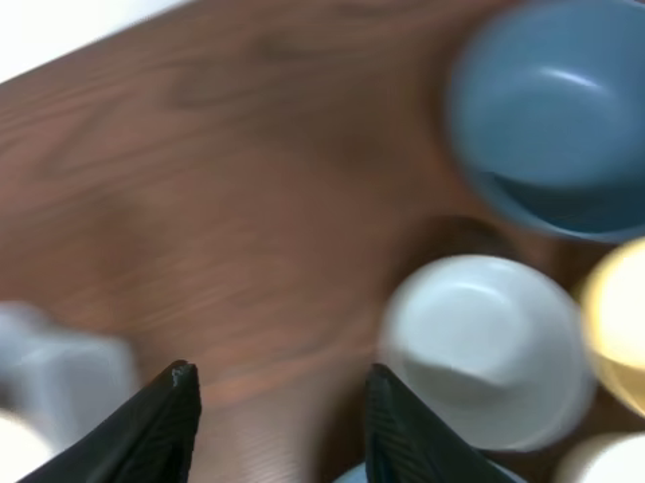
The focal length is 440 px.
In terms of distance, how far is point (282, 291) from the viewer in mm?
341

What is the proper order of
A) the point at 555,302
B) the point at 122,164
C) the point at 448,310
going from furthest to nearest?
1. the point at 122,164
2. the point at 448,310
3. the point at 555,302

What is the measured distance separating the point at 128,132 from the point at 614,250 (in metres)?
0.399

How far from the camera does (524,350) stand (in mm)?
328

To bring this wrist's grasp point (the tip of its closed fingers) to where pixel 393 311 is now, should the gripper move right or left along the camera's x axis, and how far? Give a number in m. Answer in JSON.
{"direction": "right", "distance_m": 0.063}

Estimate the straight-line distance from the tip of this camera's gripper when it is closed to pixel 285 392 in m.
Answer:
0.246

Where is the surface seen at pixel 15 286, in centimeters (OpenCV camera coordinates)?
(-26.3, 3.9, 34.6)

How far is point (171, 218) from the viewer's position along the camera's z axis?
0.354 meters

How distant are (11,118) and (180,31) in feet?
0.585

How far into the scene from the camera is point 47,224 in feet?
1.166

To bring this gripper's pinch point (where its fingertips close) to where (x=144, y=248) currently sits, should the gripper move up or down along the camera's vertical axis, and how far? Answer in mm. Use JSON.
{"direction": "up", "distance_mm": 28}

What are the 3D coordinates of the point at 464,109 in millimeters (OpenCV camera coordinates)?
(106, -100, 342)

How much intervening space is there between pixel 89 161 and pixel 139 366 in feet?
0.605

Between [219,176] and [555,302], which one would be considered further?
[219,176]

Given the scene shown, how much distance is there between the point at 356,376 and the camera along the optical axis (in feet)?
1.078

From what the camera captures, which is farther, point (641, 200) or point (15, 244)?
point (15, 244)

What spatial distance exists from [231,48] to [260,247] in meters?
0.183

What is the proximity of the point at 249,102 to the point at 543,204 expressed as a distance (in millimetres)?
249

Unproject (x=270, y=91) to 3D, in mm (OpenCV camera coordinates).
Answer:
(-45, -129, 373)

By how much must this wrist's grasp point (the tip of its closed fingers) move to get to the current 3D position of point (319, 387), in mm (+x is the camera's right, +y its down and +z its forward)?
(7, 74, 233)

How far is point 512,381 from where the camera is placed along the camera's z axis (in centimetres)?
32.5

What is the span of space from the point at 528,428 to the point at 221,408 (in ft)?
0.703

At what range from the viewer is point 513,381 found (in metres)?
0.325

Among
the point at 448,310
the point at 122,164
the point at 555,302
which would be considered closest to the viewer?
the point at 555,302

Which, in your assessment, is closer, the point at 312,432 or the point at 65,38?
the point at 312,432

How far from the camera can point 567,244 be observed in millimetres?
343

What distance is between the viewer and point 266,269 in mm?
345
